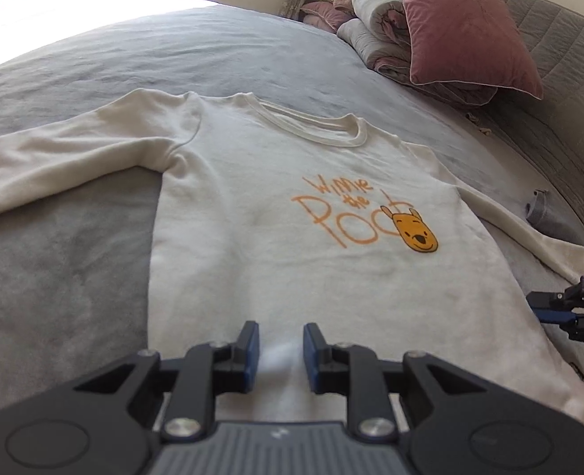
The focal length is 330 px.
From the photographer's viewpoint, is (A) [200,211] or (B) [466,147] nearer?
(A) [200,211]

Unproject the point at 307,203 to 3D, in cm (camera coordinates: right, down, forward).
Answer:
(1.2, -2.7, 25.9)

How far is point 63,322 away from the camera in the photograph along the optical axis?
12.8cm

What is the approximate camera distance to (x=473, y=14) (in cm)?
67.3

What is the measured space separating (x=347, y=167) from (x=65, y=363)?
0.299 m

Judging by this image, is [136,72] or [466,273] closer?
[466,273]

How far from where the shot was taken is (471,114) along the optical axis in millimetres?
950

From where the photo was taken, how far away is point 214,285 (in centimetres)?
17.4

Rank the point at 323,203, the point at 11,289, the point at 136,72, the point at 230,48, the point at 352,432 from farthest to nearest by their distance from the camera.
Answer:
the point at 230,48 > the point at 136,72 > the point at 323,203 > the point at 11,289 > the point at 352,432

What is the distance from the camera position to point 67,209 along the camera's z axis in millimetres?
174

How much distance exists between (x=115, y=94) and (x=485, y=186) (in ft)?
1.876

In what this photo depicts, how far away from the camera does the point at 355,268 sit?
8.90 inches

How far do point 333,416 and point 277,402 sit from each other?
0.095 feet

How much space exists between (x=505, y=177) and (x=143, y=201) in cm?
70.0

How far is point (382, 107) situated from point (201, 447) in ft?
2.099

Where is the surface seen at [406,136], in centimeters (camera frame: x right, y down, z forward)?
(19.0, -16.7, 50.9)

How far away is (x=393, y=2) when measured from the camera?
2.636 feet

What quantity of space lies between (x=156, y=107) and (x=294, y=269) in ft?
0.666

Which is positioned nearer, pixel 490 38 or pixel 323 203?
pixel 323 203

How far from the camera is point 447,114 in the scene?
827 millimetres

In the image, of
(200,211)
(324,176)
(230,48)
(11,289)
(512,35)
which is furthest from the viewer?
(512,35)

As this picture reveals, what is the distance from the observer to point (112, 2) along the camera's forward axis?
74.3cm

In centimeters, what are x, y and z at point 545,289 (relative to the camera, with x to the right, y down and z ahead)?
(32.7, 6.2, 33.3)
